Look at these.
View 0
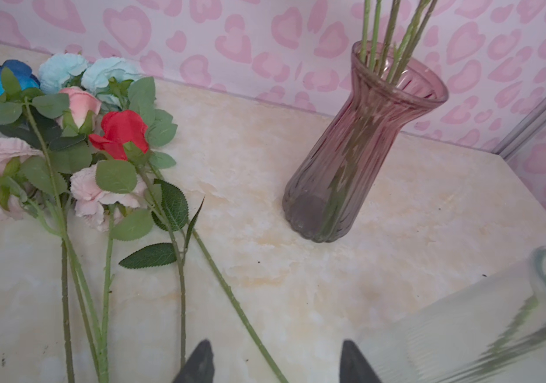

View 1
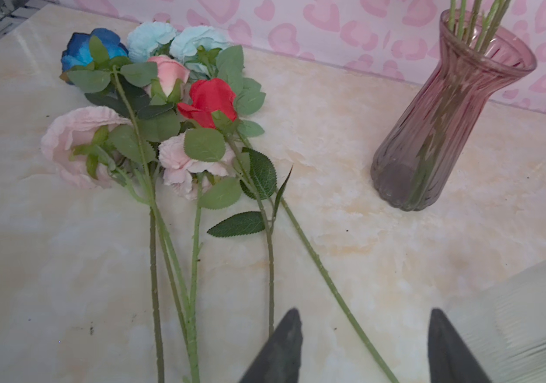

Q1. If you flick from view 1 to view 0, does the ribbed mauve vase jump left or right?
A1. left

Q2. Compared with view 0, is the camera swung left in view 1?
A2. yes

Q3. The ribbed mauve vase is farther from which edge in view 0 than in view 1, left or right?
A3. right

